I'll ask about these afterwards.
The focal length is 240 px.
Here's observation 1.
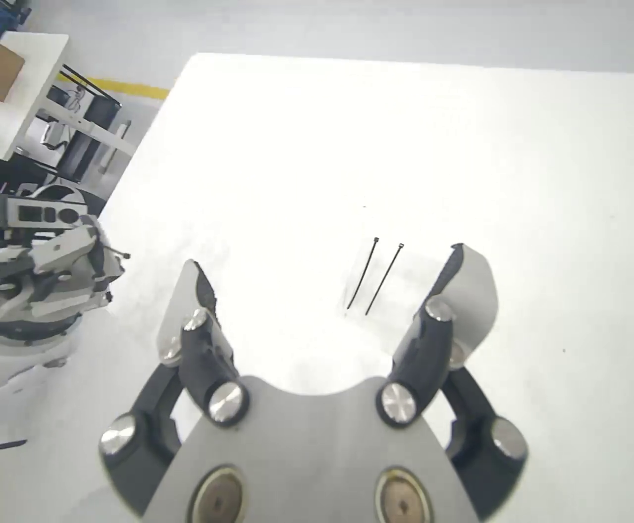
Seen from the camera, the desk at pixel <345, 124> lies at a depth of 0.335 meters.
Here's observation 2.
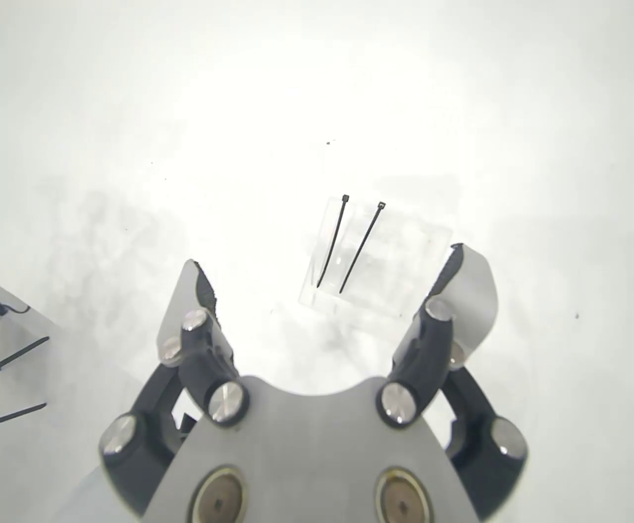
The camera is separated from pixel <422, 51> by 0.177 meters.
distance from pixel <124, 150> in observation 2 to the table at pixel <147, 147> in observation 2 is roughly 0.038 meters
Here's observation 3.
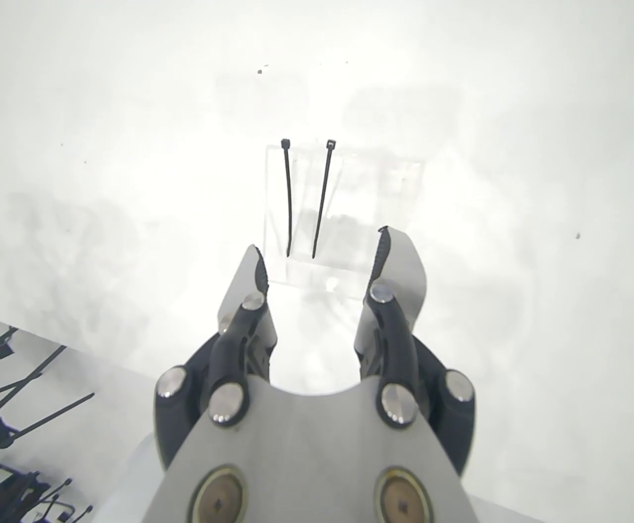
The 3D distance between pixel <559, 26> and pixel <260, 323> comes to 0.207 meters.
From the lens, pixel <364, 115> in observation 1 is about 0.327 meters away.
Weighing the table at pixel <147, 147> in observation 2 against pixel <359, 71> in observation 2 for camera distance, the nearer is pixel <359, 71> in observation 2.
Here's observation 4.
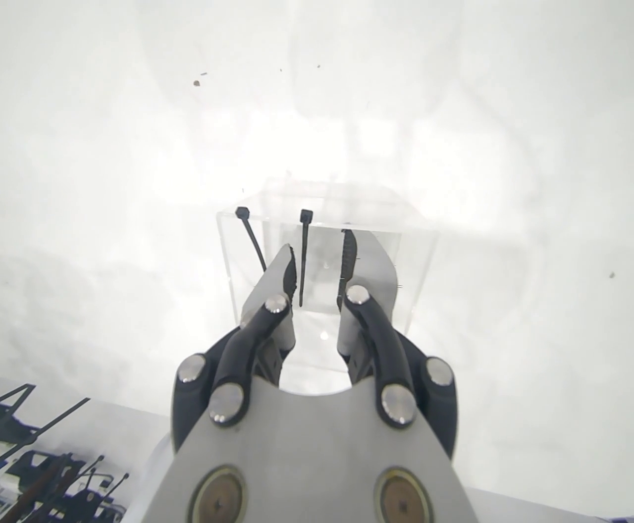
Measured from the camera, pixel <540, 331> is 0.144 meters away.
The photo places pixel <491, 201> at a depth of 0.111 meters.
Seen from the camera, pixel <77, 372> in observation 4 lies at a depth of 0.272 meters.
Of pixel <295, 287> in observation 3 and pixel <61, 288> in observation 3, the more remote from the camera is pixel <61, 288> in observation 3.
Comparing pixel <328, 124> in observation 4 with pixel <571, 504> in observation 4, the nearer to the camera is pixel <328, 124> in observation 4.
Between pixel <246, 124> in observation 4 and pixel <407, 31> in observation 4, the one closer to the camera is pixel <407, 31> in observation 4.
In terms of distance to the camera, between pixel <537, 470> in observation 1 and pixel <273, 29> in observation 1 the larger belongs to pixel <273, 29> in observation 1.
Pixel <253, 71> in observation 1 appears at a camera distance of 0.432 meters.
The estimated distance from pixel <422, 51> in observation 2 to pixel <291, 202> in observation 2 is 0.161 meters.
